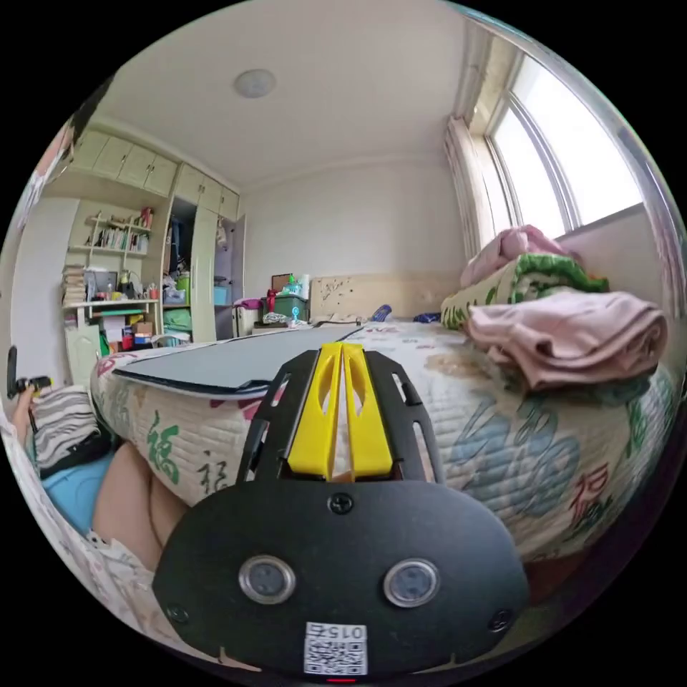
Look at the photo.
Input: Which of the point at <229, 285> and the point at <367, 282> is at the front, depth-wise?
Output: The point at <367, 282>.
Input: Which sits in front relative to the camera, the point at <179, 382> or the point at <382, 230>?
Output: The point at <179, 382>.
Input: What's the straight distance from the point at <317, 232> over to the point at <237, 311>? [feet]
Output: 7.0 ft.
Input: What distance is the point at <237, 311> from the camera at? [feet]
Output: 11.1 ft.
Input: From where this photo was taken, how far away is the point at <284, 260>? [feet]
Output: 12.2 ft.
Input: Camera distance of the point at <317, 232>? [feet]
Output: 11.5 ft.
